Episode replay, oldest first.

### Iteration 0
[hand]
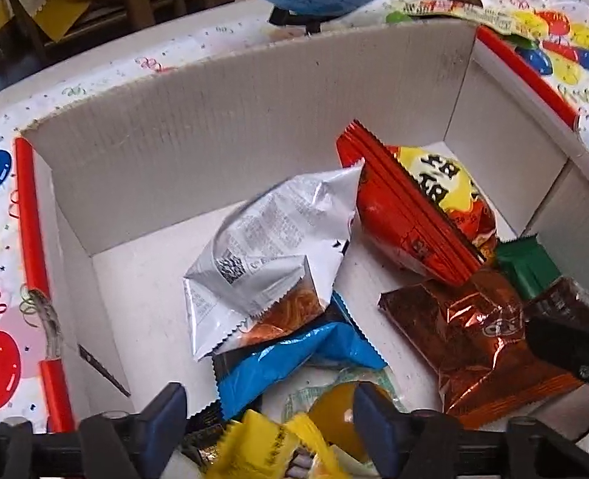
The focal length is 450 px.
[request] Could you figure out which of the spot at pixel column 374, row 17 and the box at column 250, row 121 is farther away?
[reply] The spot at pixel column 374, row 17

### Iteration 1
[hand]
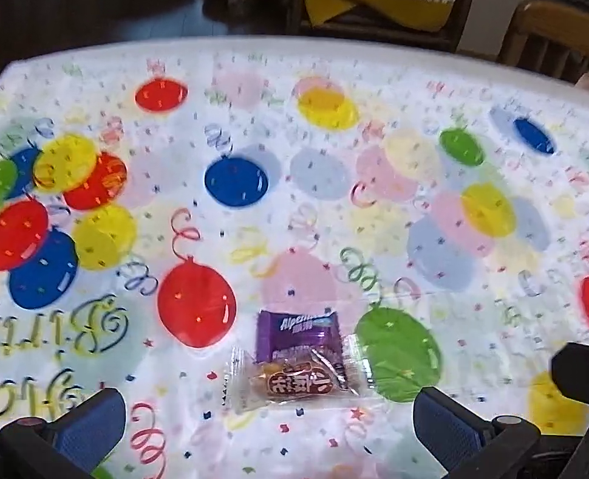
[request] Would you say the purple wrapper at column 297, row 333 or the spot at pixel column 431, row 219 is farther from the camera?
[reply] The spot at pixel column 431, row 219
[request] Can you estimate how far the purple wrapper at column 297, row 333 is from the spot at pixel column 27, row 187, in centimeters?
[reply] Approx. 19.5 cm
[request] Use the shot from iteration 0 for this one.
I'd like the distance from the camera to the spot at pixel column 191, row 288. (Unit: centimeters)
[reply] Approx. 18.9 cm
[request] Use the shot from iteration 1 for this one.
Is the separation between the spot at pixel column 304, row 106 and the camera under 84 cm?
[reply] Yes

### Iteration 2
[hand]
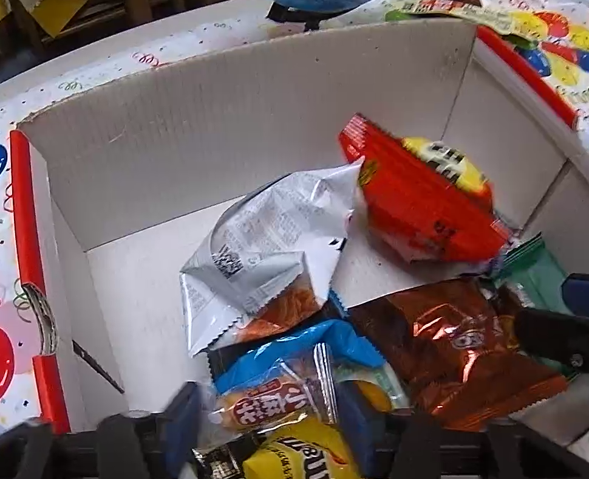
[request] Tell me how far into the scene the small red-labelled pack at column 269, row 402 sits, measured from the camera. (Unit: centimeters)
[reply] Approx. 18.2 cm
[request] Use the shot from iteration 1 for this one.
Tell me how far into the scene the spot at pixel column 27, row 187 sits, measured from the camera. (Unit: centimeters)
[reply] Approx. 25.6 cm
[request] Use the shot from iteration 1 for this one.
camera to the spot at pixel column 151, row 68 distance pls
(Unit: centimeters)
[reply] Approx. 35.2 cm
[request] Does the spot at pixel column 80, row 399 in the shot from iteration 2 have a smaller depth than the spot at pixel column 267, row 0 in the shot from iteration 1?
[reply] Yes
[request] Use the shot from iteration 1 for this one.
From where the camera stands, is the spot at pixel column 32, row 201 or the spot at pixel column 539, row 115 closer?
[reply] The spot at pixel column 32, row 201
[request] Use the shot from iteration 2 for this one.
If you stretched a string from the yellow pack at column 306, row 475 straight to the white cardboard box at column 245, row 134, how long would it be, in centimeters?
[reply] Approx. 18.4 cm
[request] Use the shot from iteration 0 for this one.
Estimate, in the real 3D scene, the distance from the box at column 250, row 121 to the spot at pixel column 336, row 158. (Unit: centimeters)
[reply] Approx. 7.7 cm
